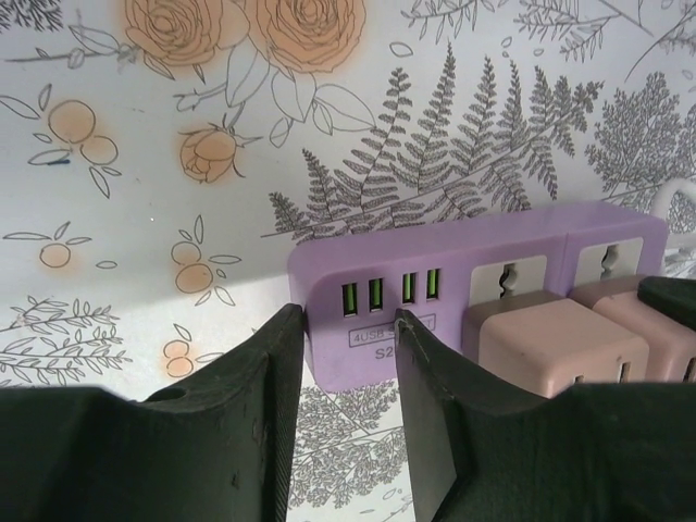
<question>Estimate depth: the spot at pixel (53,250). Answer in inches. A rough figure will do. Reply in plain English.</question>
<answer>The estimated depth of the spot at pixel (53,250) from the camera is 5 in.</answer>
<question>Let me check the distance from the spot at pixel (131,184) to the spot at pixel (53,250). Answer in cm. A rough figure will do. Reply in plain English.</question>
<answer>The vector from the spot at pixel (131,184) to the spot at pixel (53,250) has a length of 3 cm.</answer>
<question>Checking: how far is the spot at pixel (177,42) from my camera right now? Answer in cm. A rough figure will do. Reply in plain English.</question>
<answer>The spot at pixel (177,42) has a depth from the camera of 13 cm.</answer>
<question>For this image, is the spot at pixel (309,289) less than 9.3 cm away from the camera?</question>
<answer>No</answer>
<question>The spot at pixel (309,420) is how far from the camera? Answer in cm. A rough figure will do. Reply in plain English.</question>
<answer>In this image, the depth of the spot at pixel (309,420) is roughly 19 cm.</answer>
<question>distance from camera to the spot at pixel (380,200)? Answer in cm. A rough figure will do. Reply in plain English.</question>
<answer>From where the picture was taken, the spot at pixel (380,200) is about 17 cm away.</answer>
